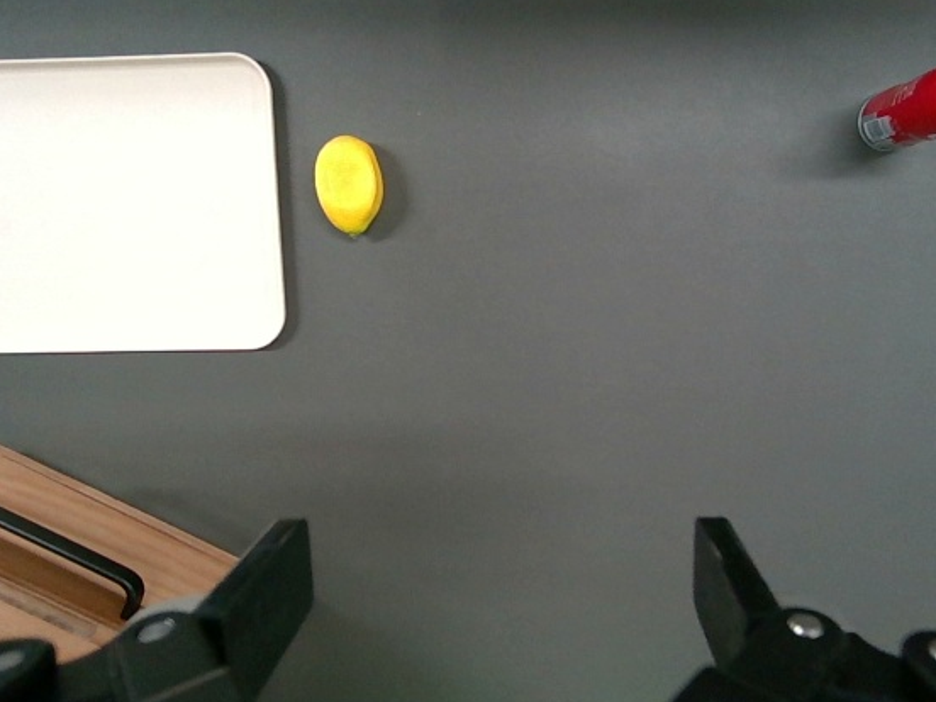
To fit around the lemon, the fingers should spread 2 inches.
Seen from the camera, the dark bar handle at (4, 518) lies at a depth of 20 inches.
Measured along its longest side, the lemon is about 3 inches.
